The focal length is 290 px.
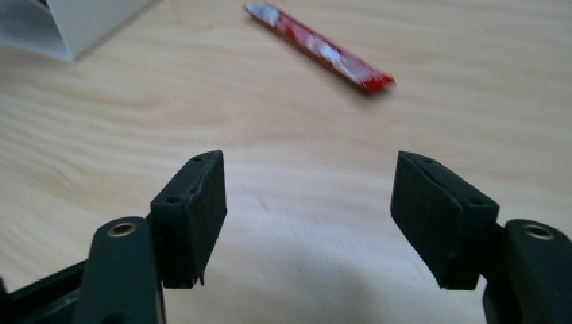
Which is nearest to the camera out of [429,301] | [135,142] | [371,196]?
[429,301]

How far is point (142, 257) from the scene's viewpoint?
59 millimetres

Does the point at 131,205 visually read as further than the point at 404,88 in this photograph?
No

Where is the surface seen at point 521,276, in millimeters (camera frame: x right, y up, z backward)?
(45, -22, -55)

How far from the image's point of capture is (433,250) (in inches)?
3.08

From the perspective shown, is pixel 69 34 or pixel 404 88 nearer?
pixel 404 88

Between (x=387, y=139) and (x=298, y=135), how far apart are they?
52 millimetres

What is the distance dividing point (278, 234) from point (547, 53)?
0.790 feet

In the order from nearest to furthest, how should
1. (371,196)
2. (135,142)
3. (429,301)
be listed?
(429,301) → (371,196) → (135,142)

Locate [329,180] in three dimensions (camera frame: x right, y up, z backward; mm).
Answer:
(24, -10, -157)

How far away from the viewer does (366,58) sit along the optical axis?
220 millimetres

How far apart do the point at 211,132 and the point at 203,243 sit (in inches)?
4.37

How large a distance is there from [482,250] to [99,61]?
0.898 ft

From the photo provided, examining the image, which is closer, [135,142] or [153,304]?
[153,304]

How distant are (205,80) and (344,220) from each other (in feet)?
0.463

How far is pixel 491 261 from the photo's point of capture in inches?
2.68

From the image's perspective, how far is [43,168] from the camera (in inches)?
6.66

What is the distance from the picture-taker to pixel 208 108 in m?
0.193

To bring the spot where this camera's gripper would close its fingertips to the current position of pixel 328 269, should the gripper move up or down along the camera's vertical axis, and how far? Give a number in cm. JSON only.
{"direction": "down", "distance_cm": 4.1}

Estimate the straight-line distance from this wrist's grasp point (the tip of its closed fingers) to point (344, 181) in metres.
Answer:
0.049

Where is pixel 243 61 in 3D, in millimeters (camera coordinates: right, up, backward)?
(-32, 76, -223)

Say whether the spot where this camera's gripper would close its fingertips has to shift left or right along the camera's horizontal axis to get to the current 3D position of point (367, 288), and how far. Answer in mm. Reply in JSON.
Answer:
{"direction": "right", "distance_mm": 26}

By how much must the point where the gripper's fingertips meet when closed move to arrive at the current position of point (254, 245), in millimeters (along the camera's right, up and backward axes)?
(-23, -32, -24)

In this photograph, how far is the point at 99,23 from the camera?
24.0 centimetres

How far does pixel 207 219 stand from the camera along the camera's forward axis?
83 mm

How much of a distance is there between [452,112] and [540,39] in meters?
0.121

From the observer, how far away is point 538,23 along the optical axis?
24.1 cm
